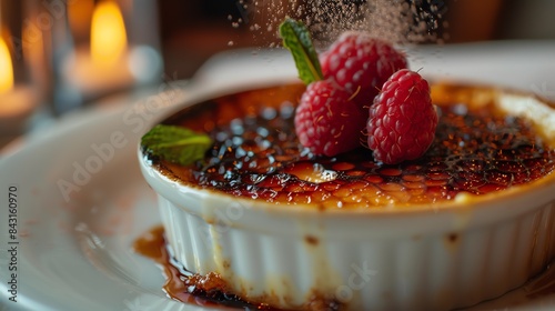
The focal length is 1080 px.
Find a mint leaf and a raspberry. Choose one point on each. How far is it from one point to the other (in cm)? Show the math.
Mint leaf: pixel (175, 143), depth ≈ 29.9 cm
Raspberry: pixel (402, 119), depth ≈ 26.4 cm
Difference in the image plane ≈ 5.9 cm
Depth difference = 29.9 - 26.4 = 3.5 cm
Straight-line distance = sqrt(difference in the image plane^2 + depth difference^2) = sqrt(5.9^2 + 3.5^2) = 6.9 cm
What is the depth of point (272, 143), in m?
0.31
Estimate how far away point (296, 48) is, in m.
0.28
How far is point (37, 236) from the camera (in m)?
0.31
